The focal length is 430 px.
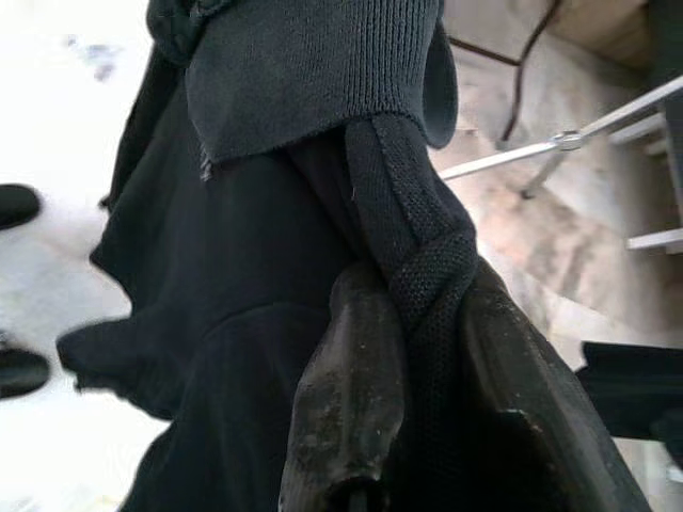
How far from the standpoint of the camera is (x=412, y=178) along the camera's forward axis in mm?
80

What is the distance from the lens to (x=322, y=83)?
102 mm

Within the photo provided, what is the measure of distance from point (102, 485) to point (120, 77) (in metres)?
0.702

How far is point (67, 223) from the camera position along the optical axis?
2.332 feet

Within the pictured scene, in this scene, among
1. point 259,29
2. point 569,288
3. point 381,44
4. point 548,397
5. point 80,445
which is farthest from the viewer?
point 569,288

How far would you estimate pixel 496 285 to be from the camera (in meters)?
0.073

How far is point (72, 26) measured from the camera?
787 mm

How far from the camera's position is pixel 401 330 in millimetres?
67

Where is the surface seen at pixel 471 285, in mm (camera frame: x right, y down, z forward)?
(22, 6, 72)

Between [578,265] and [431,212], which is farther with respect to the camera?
[578,265]

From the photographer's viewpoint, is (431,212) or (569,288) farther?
(569,288)

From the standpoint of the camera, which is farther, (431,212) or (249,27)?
(249,27)

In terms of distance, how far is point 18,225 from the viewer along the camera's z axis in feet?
2.229

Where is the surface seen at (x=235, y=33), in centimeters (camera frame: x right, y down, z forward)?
(-3.3, -6.8, 13.5)

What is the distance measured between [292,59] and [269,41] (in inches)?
0.56

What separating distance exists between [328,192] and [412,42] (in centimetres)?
3.9

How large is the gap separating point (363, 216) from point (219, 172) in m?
0.074

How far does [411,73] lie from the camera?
9.5 centimetres

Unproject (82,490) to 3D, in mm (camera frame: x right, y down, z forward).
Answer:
(-387, 362, 648)

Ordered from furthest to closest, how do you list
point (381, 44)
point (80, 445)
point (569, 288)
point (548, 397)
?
point (569, 288) > point (80, 445) > point (381, 44) > point (548, 397)

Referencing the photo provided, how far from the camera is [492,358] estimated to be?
60mm

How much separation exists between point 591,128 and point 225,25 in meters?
0.892

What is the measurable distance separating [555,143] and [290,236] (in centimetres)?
90.5
